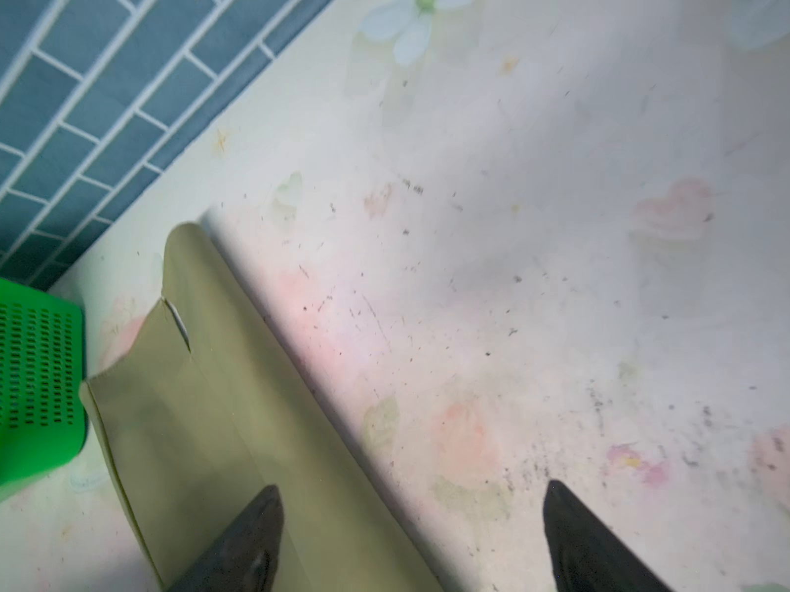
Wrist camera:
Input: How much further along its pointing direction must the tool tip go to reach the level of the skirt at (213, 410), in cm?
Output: Roughly 17.3 centimetres
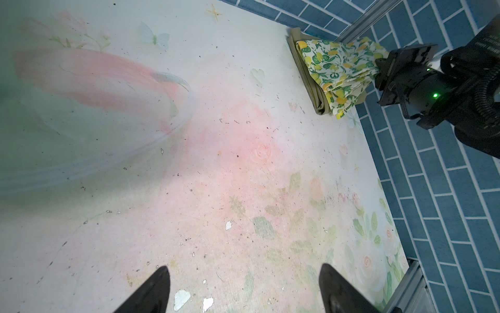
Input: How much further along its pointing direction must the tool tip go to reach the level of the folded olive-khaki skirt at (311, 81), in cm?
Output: Roughly 40.9 centimetres
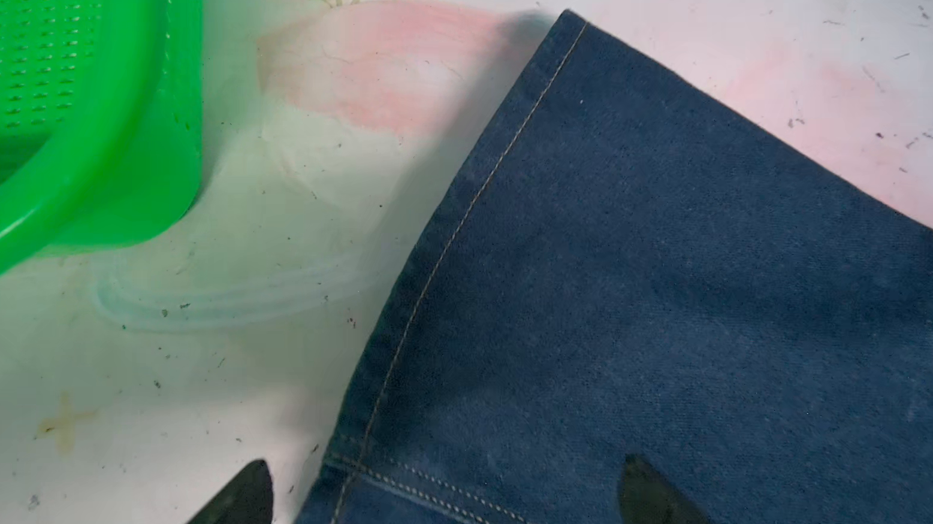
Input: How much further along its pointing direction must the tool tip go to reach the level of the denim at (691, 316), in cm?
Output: Roughly 7.0 centimetres
